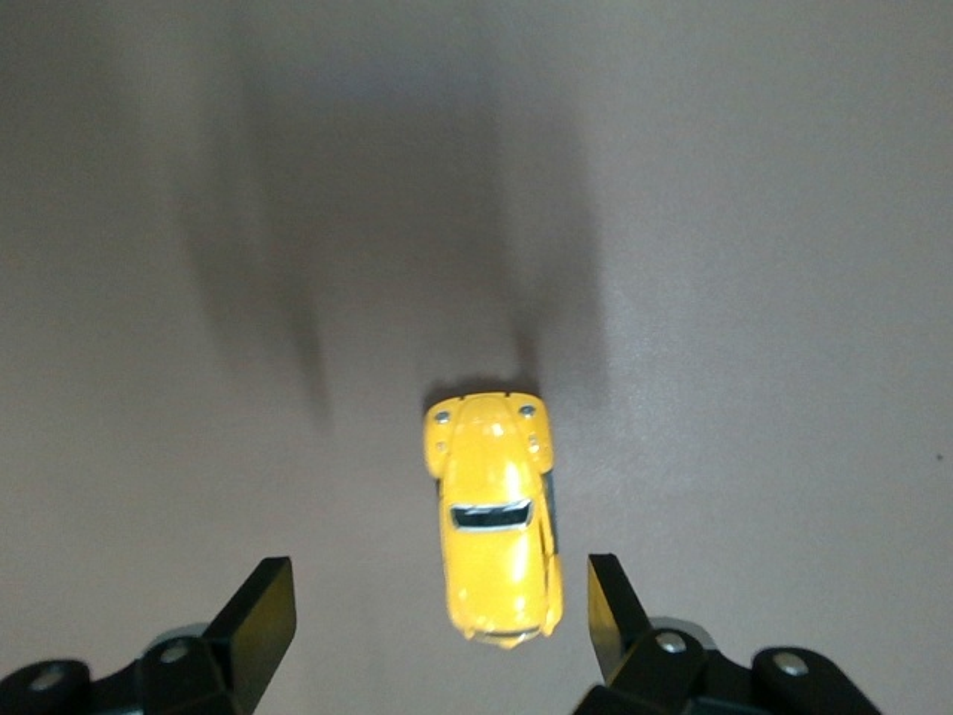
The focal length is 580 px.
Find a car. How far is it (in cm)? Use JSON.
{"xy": [496, 514], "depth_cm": 18.4}
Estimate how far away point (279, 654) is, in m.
0.140
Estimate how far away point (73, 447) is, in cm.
22.1
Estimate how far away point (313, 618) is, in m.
0.232
